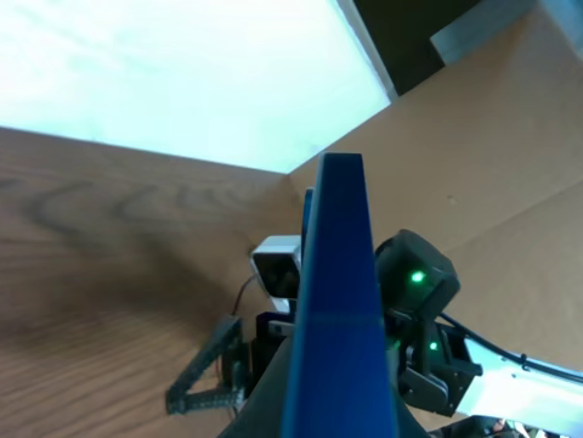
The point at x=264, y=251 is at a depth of 28.5 cm.
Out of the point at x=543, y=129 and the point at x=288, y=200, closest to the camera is the point at x=543, y=129.
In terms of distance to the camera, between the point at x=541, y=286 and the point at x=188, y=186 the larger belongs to the point at x=541, y=286.
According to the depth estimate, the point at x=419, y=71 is 99.7 cm from the camera.
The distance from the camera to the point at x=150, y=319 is 46.9 cm.
